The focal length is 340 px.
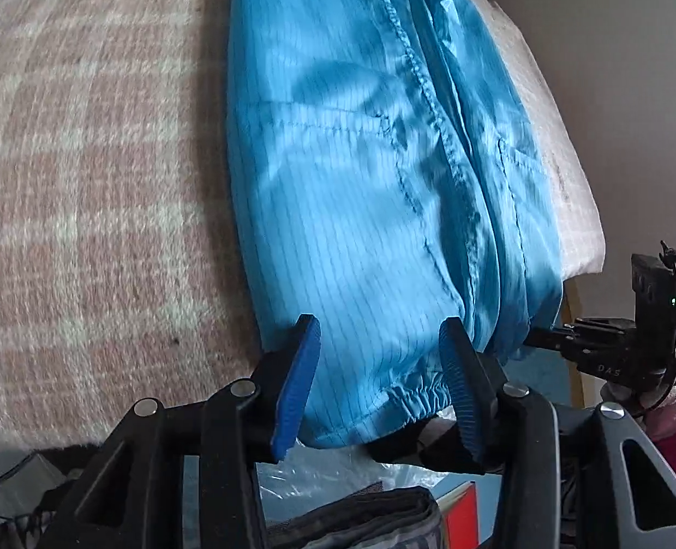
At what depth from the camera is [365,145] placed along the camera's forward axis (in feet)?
0.609

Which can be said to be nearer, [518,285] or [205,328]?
[205,328]

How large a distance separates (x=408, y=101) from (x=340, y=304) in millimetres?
156

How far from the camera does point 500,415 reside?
2.80 inches

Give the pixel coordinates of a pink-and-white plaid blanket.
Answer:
[76,125]

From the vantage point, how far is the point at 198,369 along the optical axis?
14.2 cm

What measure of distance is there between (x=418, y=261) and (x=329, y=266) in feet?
0.201

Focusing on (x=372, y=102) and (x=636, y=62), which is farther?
(x=636, y=62)

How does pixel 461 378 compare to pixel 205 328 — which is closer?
pixel 461 378

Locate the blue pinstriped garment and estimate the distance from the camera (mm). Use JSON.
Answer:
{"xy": [376, 157], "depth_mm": 189}

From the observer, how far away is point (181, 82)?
156 millimetres

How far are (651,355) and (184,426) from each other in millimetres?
325

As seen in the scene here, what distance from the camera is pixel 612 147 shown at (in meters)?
0.833

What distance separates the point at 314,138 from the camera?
0.164 metres

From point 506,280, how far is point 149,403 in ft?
0.781

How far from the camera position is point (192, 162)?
155mm

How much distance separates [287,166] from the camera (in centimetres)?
15.2

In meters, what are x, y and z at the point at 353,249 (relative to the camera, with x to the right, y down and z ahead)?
(0.008, -0.012, 0.165)

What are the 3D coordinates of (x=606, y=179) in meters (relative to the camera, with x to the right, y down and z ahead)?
(0.964, -0.325, 0.886)
